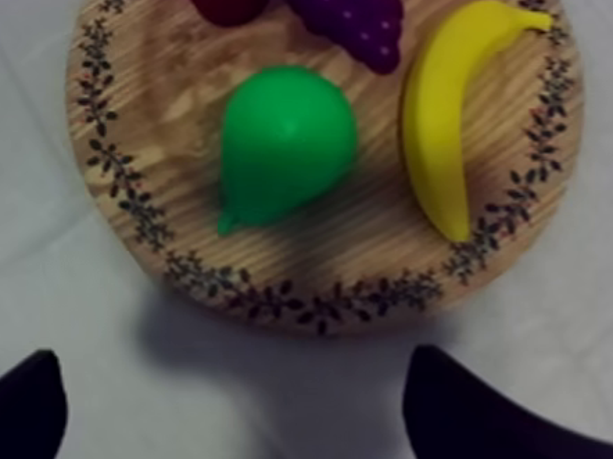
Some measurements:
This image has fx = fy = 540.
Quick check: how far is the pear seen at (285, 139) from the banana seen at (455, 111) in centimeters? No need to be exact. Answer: 9
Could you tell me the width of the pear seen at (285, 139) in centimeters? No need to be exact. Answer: 6
